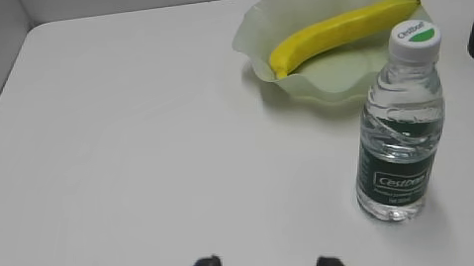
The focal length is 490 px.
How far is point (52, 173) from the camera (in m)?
0.497
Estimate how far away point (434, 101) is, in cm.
32.7
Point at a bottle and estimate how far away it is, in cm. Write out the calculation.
Position in the image: (404, 111)
Edge pixels: (363, 110), (441, 129)
Size in the image = sqrt((441 - 363)^2 + (129 - 110)^2) = 80 px
True size ≈ 5.4 cm
Depth = focal length * true size / size in the image = 490 * 5.4 / 80 = 33.1 cm
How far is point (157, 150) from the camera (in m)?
0.504
